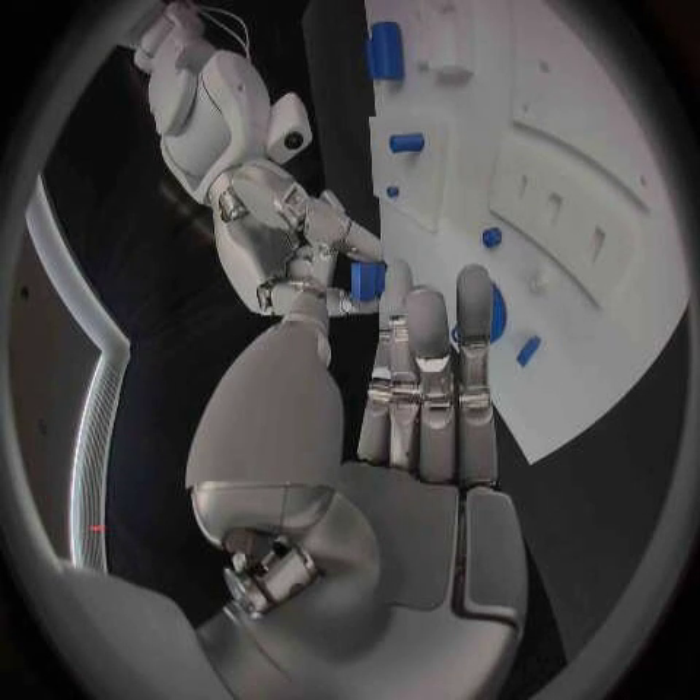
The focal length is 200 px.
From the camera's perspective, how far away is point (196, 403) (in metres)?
0.709

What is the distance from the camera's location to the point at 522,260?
125 mm

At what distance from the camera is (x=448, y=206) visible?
7.20 inches

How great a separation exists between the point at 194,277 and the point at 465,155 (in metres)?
1.644

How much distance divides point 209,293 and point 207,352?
46.9cm

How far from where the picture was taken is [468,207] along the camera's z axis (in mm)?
158

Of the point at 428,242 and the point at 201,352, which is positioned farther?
the point at 201,352

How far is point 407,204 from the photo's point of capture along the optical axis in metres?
0.231

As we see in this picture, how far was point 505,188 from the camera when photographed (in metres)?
0.111

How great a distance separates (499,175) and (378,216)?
0.895 feet

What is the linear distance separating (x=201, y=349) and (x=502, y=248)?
1.186m

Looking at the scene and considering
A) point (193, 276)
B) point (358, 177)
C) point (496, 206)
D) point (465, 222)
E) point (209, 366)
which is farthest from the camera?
point (193, 276)

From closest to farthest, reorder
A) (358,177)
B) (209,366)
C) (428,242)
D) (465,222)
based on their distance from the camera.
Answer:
(465,222)
(428,242)
(358,177)
(209,366)

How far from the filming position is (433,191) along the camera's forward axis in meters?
0.181

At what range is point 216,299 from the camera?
3.466 ft

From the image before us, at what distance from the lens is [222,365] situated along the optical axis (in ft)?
2.605

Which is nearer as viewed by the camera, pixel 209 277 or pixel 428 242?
pixel 428 242

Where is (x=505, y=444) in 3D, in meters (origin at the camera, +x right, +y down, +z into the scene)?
(0.193, 0.096, 0.198)

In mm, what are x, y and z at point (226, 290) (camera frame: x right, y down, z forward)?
(-799, -296, 1076)

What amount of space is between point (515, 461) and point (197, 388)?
3.574 ft

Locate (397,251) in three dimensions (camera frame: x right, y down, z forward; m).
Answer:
(0.078, -0.141, 0.334)

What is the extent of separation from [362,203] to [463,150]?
0.302 m

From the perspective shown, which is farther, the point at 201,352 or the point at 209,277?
the point at 209,277
